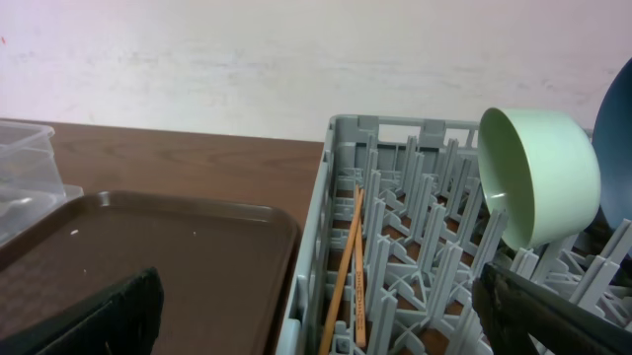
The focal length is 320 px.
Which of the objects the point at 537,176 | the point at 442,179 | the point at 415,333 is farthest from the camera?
the point at 442,179

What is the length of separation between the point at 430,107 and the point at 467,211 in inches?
10.69

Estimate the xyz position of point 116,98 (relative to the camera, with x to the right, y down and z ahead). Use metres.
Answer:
(-0.397, -0.158, 0.641)

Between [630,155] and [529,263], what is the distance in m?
0.165

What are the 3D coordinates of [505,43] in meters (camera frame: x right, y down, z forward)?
(0.301, -0.208, 0.498)

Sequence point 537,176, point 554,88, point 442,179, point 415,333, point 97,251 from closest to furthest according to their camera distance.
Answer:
point 537,176
point 415,333
point 97,251
point 442,179
point 554,88

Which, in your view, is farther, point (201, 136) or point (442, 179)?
point (201, 136)

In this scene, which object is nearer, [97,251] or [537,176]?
[537,176]

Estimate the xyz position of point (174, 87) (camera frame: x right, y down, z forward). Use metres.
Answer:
(-0.266, -0.170, 0.610)

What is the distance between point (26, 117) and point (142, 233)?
1.882 ft

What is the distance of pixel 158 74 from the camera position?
23.75 inches

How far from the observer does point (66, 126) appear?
665mm

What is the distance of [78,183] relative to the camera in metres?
0.469

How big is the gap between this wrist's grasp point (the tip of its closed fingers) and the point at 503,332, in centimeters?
5.0

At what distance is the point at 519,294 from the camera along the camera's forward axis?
0.074 m

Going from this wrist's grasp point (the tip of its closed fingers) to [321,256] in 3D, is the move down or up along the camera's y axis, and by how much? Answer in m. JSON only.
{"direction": "down", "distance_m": 0.033}

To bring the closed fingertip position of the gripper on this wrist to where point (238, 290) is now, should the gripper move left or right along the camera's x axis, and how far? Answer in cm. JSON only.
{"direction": "left", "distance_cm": 7.0}

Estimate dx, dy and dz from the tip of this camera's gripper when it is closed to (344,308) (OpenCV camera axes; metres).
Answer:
(0.027, 0.080, 0.184)

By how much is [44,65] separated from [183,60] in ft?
0.982

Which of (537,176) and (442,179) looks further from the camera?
(442,179)

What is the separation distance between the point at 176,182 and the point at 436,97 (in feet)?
1.468

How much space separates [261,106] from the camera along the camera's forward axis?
60.3cm

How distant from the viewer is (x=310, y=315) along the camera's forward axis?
209 mm

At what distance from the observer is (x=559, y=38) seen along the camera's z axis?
48.6 cm

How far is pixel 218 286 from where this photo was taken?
307mm

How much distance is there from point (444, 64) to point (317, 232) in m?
0.421

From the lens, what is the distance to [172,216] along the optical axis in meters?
0.401
